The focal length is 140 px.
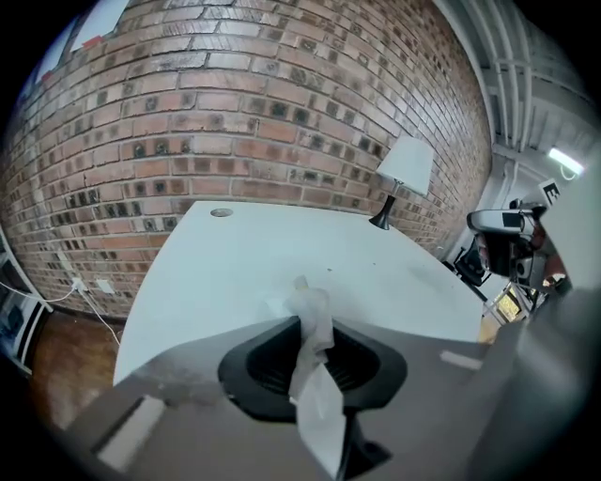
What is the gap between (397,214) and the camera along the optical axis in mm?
765

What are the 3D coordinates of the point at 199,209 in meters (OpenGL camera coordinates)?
(-0.284, 0.095, -0.325)

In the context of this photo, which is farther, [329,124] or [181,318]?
[329,124]

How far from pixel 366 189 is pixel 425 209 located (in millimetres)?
693

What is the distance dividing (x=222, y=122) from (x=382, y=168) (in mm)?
537

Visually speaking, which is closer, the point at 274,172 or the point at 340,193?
the point at 274,172

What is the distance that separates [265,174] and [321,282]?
371 millimetres

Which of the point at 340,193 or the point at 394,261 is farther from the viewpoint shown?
the point at 340,193

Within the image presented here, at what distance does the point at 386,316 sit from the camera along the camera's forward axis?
0.627 feet

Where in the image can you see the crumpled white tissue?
(310, 368)

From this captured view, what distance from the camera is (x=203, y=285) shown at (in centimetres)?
16.4

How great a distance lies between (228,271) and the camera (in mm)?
194

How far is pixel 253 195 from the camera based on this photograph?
0.434 meters

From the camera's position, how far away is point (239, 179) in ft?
1.281

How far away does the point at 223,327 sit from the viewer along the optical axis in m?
0.130

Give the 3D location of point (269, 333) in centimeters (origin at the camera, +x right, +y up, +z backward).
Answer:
(-2.1, -5.2, -7.4)

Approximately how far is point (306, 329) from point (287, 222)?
312mm

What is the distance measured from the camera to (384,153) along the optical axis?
19.71 inches
